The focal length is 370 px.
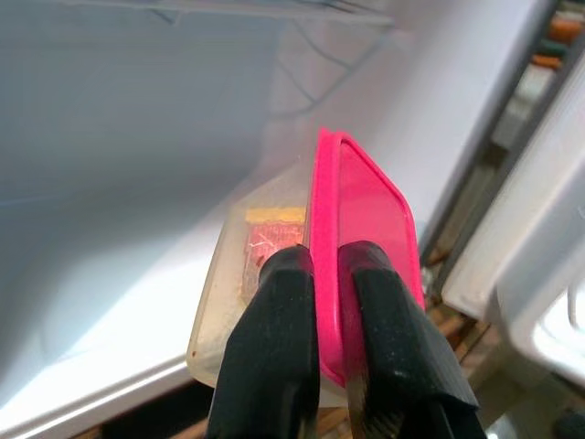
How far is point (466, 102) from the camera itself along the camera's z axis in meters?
0.270

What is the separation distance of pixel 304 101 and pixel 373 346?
378 millimetres

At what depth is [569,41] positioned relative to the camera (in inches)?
8.61

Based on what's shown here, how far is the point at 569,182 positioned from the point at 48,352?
0.353 meters

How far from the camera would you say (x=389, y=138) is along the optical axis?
337 mm

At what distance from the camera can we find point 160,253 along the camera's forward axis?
31.9cm

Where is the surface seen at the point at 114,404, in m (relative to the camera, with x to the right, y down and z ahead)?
(-0.109, 0.110, 0.219)

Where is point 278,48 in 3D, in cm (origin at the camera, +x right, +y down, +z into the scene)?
(-1.8, -17.2, 36.3)

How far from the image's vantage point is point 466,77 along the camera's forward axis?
0.264m

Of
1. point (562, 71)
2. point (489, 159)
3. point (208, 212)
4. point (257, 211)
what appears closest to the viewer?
point (257, 211)

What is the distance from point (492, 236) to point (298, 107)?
0.786 feet

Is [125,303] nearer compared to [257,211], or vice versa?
[257,211]

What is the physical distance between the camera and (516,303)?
0.275 meters

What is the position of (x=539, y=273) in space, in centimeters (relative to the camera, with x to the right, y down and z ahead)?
(17.1, 3.7, 25.8)

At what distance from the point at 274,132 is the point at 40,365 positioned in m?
0.304

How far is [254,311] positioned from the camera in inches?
2.65

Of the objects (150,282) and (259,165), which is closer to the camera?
(150,282)

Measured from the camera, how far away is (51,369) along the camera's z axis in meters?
0.229

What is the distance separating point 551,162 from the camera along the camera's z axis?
0.239 m

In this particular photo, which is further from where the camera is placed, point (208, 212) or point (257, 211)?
point (208, 212)

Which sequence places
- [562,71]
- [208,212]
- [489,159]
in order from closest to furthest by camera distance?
1. [562,71]
2. [489,159]
3. [208,212]

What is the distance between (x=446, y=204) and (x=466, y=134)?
64 mm

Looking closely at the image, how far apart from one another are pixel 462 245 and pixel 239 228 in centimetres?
23.2
